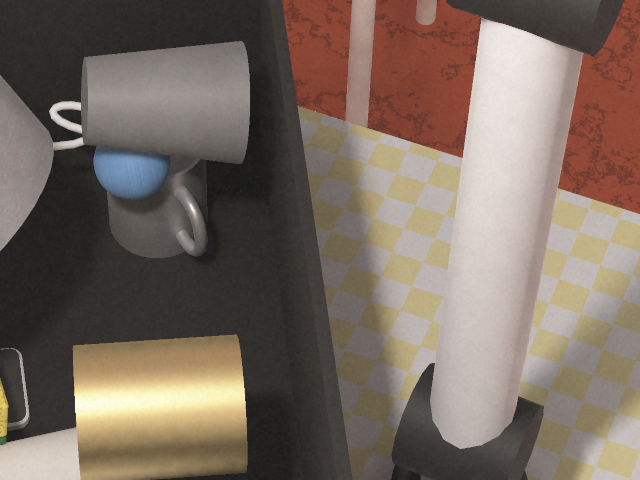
**Could you estimate how far point [299, 462] is from the camera? In meters, please.**
1.52 m from the camera.

**Could you work out the distance between the cup at [169, 101] and point [69, 241]? In meters, please.**
I get 0.23 m.

**i need the depth for the mug at [160, 408]
In meters, please.**
1.33 m, roughly.

**How much distance separates the camera from the cup at [169, 101]? In meters, please.**
The camera is 1.45 m from the cup at [169, 101].

**Guess how far the ball at [130, 172] is from the lens. In meters, please.**
That's 1.51 m.

**How far are the ball at [130, 172] and the mug at [160, 408] from each other? In meters, please.**
It comes to 0.24 m.

**Give the depth of point [69, 241] relative to the camera. In meters, please.**
Looks like 1.64 m.

